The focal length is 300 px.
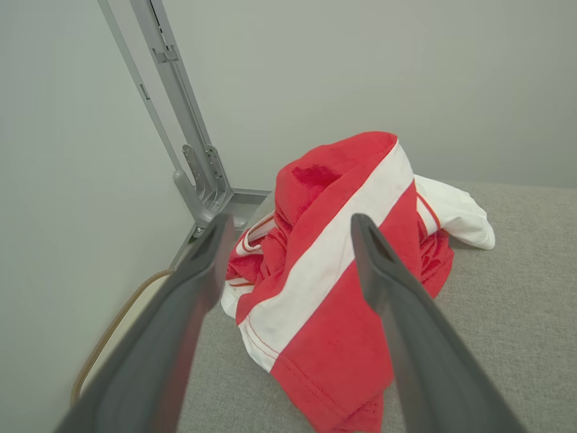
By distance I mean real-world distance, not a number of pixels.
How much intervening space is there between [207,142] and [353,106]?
39.2 centimetres

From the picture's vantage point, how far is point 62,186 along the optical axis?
422 mm

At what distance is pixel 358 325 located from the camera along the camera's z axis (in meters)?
0.215

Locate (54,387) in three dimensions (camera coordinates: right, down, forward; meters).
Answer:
(-0.347, 0.255, 0.415)

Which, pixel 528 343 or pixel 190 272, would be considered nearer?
pixel 190 272

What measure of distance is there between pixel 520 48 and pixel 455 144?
0.195 m

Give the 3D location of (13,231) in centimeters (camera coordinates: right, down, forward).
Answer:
(-35.7, 2.0, 35.8)

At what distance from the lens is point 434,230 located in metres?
0.255

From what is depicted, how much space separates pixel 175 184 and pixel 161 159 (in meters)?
0.073

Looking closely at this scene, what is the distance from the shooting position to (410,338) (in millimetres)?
68

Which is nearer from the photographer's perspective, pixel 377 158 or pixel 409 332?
pixel 409 332

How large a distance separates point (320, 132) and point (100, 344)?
0.603 metres

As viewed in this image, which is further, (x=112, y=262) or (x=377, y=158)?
(x=112, y=262)

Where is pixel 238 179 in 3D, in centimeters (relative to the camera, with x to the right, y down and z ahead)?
(-14.3, -10.7, 83.4)

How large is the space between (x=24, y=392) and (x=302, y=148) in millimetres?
658

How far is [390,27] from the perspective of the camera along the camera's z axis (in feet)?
1.623

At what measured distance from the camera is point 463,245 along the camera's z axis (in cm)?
29.6

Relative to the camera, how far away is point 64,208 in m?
0.427

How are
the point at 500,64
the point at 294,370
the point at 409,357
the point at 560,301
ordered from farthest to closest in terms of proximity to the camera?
the point at 500,64 → the point at 560,301 → the point at 294,370 → the point at 409,357

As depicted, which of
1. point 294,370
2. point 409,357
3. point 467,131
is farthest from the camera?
point 467,131

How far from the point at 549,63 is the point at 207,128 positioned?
0.703 metres

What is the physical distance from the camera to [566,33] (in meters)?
0.435

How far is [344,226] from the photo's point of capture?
25.0 centimetres
